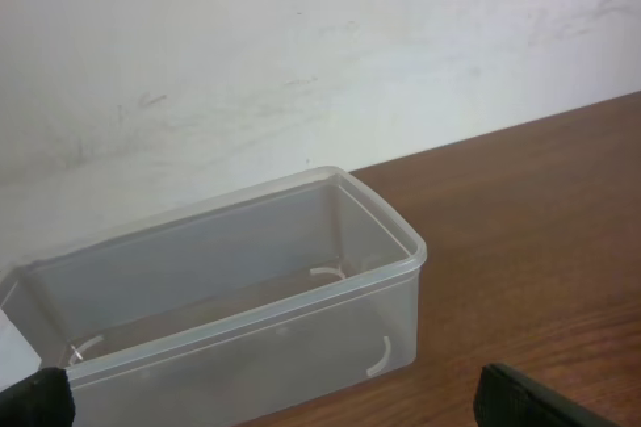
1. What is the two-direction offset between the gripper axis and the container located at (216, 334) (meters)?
0.034 m to the left and 0.083 m down.
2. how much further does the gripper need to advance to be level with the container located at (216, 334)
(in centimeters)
~12.2 cm.
